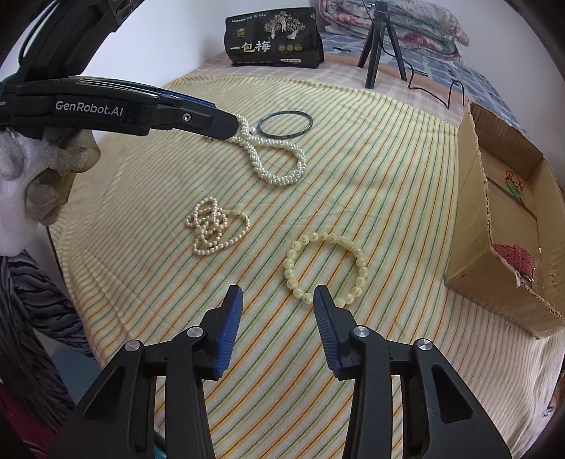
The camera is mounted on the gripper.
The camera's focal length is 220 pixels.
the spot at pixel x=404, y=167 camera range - 0.189 meters
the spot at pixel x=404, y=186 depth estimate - 0.178 meters
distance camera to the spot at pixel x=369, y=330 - 0.075 meters
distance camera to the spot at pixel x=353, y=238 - 0.162 meters
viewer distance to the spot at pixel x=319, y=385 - 0.114 meters
